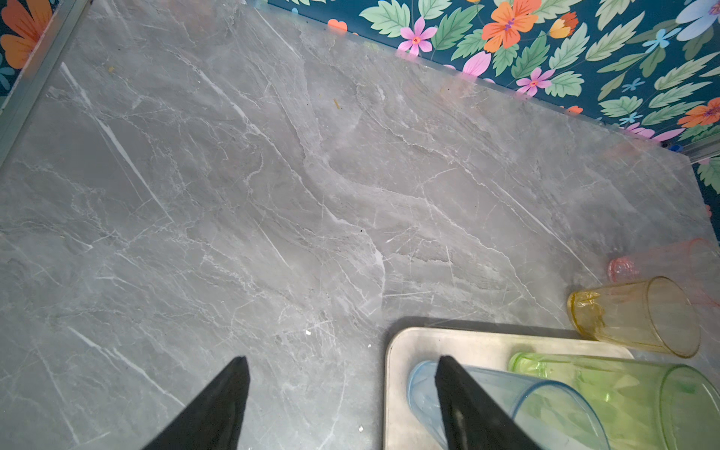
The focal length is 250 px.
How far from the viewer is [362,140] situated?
0.351 metres

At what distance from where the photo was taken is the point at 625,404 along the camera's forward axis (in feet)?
0.786

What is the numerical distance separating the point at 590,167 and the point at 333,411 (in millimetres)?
579

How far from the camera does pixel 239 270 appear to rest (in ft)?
0.879

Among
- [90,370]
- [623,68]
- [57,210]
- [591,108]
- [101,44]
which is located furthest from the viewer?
[591,108]

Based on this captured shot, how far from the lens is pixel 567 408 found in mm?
175

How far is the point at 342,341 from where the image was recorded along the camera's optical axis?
276 mm

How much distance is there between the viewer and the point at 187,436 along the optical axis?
6.1 centimetres

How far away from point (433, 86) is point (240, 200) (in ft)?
1.144

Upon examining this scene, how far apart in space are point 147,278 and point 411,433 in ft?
1.006

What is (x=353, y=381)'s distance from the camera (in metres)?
0.268

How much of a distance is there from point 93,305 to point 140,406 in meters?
0.095

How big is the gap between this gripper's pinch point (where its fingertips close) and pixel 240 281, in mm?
203

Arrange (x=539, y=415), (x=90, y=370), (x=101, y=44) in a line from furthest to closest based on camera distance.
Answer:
1. (x=101, y=44)
2. (x=90, y=370)
3. (x=539, y=415)

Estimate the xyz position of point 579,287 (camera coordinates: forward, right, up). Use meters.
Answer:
(0.384, 0.357, -0.086)

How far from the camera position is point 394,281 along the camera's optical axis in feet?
1.015

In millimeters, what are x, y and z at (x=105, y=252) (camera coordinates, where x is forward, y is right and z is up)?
(241, -229, -22)

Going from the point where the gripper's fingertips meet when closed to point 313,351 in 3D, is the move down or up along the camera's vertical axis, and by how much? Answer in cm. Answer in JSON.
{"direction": "down", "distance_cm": 7.2}

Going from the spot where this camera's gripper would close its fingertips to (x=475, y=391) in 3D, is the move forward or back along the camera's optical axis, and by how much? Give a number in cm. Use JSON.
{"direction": "back", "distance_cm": 2.1}

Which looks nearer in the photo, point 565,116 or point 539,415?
point 539,415

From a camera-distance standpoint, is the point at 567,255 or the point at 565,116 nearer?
the point at 567,255

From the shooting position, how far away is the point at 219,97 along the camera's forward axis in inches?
12.32

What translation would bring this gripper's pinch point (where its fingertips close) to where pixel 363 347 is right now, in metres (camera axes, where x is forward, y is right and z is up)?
(0.186, 0.021, -0.074)

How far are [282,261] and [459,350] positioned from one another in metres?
0.232

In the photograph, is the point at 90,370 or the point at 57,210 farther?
the point at 57,210

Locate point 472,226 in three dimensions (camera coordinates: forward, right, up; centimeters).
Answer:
(36.2, 18.2, 0.1)

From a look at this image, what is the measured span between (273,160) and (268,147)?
0.055 feet
